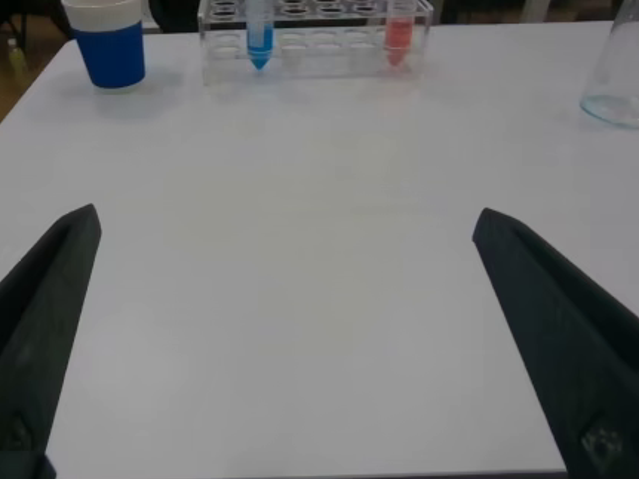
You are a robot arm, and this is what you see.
### What distance is the surface at (98, 114) from the camera at? Roughly is fine.
I'd estimate 45 centimeters.

### Compute the depth of the surface at (366, 453) in camera coordinates. Roughly is fine.
Approximately 22 centimeters.

### Verify: the surface at (120, 168) has smaller depth from the camera than the surface at (534, 28).
Yes.

### How far is the surface at (120, 168) located from the surface at (51, 134)? Roughly is fine.
10 centimeters or so.

### Verify: the surface at (381, 95) has smaller depth from the camera than the surface at (147, 190).
No.

